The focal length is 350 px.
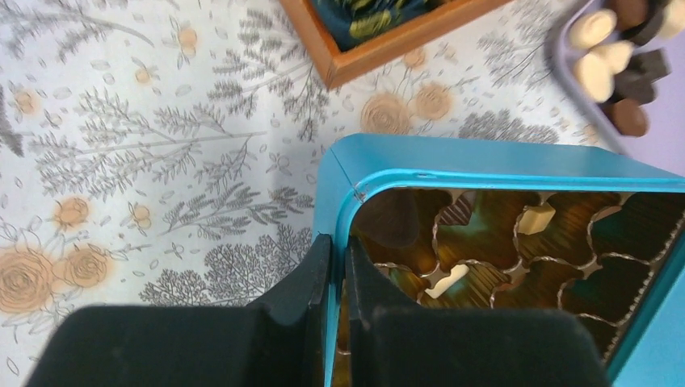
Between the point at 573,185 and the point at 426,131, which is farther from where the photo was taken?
the point at 426,131

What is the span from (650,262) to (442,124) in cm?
15.7

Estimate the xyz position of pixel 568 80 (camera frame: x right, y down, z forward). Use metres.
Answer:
(0.180, -0.094, 0.277)

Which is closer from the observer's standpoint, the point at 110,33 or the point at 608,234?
the point at 608,234

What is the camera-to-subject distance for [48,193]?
23.5 cm

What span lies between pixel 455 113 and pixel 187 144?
0.671 ft

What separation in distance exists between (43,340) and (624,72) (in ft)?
1.556

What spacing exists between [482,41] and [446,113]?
0.222ft

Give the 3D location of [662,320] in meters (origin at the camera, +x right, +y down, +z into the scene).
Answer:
(0.153, 0.059, 0.165)

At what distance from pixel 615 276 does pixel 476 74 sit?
6.91 inches

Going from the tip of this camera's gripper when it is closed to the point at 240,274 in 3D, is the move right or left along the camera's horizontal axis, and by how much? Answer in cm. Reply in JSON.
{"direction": "left", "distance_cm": 7.3}

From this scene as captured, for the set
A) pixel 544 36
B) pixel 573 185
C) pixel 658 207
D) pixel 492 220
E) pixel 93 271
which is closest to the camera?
pixel 573 185

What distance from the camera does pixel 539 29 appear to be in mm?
286

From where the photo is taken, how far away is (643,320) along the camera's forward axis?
16.7 cm

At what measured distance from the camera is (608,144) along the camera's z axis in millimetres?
294

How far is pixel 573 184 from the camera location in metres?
0.134

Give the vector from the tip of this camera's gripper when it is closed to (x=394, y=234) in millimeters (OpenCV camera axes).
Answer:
(29, 1, 33)

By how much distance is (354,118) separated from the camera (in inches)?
10.39

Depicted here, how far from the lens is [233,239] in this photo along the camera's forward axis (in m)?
0.251

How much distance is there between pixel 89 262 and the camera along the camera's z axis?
237 mm

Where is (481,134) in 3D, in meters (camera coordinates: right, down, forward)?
(0.110, -0.051, 0.278)

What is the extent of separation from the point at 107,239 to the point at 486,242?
0.251m

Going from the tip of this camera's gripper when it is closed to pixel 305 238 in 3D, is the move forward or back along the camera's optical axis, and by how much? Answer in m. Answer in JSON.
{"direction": "forward", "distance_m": 0.108}

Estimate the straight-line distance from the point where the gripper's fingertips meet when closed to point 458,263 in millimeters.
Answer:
87

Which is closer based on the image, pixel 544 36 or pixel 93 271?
pixel 93 271

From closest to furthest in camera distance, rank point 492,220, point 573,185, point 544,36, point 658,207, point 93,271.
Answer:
point 573,185
point 658,207
point 492,220
point 93,271
point 544,36

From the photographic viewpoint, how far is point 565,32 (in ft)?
0.918
